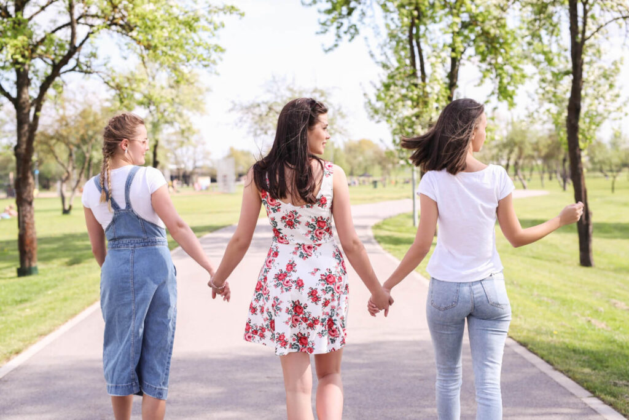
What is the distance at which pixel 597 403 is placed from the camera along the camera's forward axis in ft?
14.2

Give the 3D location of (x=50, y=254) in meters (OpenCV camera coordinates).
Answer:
(-7.45, 1.25, 17.77)

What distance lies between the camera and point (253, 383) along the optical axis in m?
4.89

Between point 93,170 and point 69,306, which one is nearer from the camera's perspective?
point 69,306

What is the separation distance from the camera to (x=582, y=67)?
14055 mm

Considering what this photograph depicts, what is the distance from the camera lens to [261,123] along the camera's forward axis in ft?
123

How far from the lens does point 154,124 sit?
108 ft

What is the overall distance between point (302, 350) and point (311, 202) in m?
0.73

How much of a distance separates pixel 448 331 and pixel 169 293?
4.92 feet

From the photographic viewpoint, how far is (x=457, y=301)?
3.04 m

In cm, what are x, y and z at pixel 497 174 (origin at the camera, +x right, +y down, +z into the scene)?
(89, -17, 305)

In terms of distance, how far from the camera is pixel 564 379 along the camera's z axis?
4.92 metres

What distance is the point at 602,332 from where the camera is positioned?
706 cm

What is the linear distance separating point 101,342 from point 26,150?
8.56 metres

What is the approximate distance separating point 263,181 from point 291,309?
2.12 ft

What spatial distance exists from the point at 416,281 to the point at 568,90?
1377cm

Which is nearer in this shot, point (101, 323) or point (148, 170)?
point (148, 170)

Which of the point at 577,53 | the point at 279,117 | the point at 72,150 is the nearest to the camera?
the point at 279,117

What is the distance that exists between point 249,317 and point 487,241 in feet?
4.11

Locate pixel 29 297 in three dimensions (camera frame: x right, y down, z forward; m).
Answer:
(-4.58, 1.40, 10.12)

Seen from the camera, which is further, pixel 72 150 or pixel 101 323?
pixel 72 150

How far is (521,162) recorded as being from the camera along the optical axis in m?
76.8

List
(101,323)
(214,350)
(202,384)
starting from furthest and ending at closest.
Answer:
1. (101,323)
2. (214,350)
3. (202,384)
